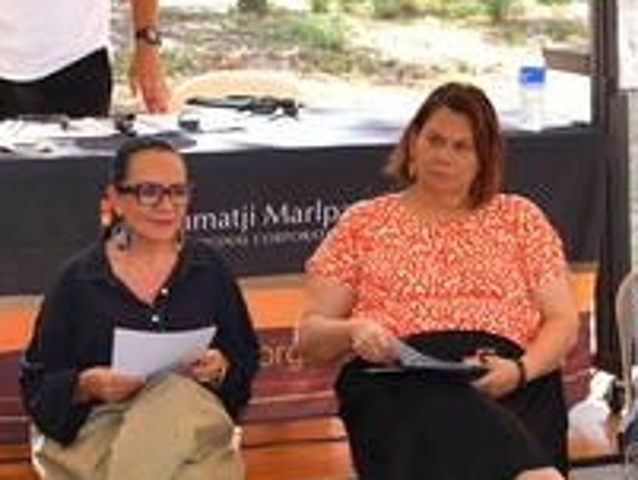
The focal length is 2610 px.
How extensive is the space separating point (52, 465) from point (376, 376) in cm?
70

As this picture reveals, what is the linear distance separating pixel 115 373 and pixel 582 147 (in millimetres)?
1668

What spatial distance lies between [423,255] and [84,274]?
0.75 meters

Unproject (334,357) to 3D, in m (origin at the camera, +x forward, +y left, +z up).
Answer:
(5.50, -0.03, -0.25)

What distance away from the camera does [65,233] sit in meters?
6.01

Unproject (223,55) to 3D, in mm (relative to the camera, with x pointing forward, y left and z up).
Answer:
(14316, 520, 1005)

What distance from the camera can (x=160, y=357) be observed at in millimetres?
5338

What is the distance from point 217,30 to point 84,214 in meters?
8.97

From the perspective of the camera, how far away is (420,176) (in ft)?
18.6

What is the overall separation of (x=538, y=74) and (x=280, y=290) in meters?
0.85

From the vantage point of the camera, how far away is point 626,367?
6.49m

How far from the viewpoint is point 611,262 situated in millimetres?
6637

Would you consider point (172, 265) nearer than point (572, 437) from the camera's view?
Yes

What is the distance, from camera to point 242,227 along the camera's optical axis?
20.3ft

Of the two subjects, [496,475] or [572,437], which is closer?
[496,475]

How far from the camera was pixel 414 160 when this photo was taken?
5.67 meters

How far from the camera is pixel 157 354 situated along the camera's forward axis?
210 inches

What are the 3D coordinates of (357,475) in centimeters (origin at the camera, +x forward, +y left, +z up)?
(587, -9, -53)

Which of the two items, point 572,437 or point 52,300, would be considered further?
point 572,437

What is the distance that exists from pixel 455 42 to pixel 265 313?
896cm

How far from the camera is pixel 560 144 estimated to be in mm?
6460
